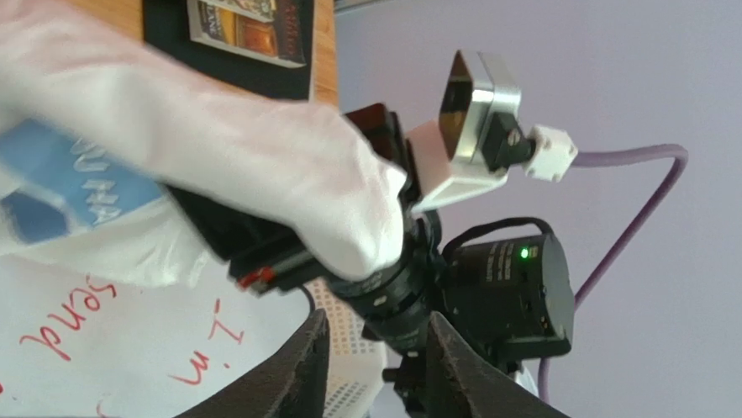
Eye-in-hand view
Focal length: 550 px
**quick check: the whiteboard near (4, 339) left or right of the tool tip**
The answer is left.

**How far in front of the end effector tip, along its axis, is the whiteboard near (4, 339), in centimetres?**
Estimated 9.4 cm.

